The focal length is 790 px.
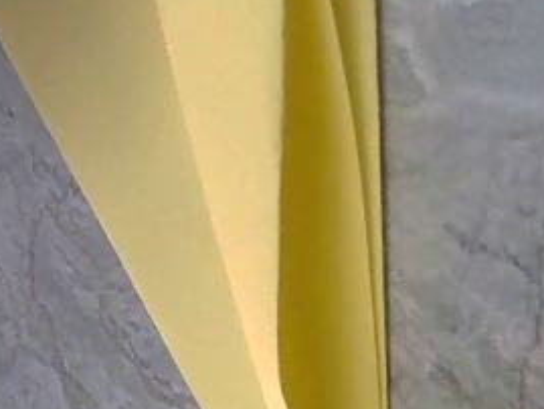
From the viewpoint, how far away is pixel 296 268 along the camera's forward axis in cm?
9.2

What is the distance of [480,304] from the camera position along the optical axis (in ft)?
0.25

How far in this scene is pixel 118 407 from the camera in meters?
0.14

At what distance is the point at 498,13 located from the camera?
0.07 metres

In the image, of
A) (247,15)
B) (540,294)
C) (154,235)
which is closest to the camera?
(540,294)

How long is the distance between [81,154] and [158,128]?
27 mm

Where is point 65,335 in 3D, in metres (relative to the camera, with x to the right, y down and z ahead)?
(-0.039, 0.025, 0.153)

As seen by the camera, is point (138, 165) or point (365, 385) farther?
point (138, 165)

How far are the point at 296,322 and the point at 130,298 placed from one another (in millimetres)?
45

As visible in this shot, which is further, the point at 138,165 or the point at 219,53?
the point at 138,165

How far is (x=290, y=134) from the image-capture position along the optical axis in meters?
0.09

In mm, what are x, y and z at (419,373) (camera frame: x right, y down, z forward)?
(16, 18, 83)

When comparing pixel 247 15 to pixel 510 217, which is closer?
pixel 510 217

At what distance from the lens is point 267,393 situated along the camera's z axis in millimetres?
102

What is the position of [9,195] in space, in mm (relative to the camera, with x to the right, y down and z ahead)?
(-54, -2, 165)

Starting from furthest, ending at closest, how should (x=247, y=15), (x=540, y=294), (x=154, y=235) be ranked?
(x=154, y=235), (x=247, y=15), (x=540, y=294)

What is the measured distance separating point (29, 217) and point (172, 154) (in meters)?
0.06

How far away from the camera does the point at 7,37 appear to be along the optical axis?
15.3cm

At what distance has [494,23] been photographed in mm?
70

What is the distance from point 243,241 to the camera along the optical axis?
3.99 inches

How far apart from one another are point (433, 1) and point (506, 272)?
27 millimetres

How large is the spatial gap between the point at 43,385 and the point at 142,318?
0.161 feet

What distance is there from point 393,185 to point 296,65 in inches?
0.68
